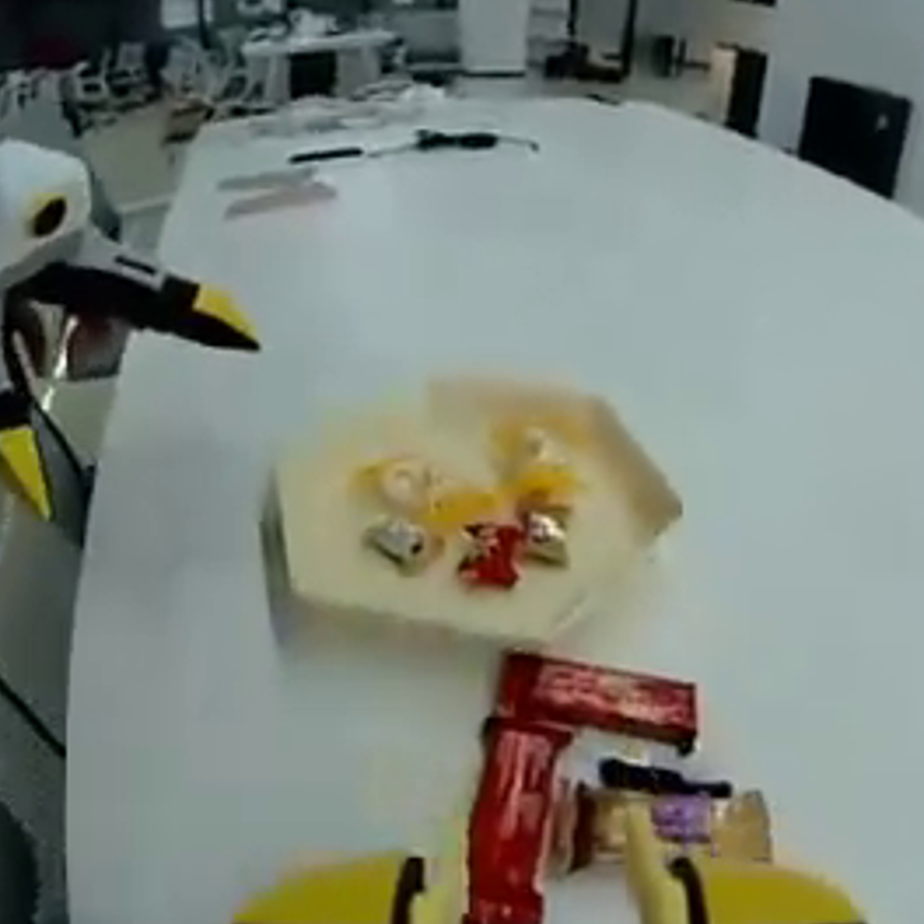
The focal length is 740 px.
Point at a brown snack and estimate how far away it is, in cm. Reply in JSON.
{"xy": [722, 827], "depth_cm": 25.6}
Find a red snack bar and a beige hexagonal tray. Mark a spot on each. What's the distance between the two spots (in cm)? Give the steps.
Red snack bar: at (544, 687), depth: about 30.9 cm
Beige hexagonal tray: at (628, 502), depth: about 40.5 cm
Gap across the image: about 9.5 cm
Depth gap = 40.5 - 30.9 = 9.6 cm
Total distance = sqrt(gap across the image^2 + depth gap^2) = sqrt(9.5^2 + 9.6^2) = 13.5 cm
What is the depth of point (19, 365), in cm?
30.0
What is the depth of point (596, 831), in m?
0.254
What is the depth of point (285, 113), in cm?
130.3
